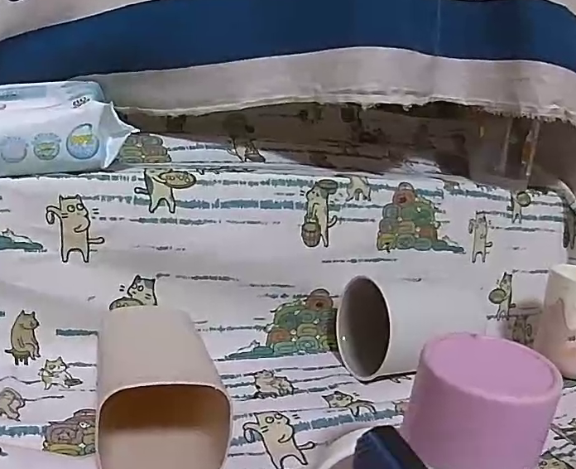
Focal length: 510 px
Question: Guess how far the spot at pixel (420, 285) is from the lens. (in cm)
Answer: 40.1 centimetres

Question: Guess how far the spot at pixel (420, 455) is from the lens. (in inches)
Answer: 7.2 inches

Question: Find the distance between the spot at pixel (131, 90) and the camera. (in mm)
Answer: 427 millimetres

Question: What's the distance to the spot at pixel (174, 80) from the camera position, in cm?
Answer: 42.6 centimetres

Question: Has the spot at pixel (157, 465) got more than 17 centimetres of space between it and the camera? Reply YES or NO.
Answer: YES

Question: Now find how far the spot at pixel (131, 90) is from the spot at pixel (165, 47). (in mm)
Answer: 52 millimetres

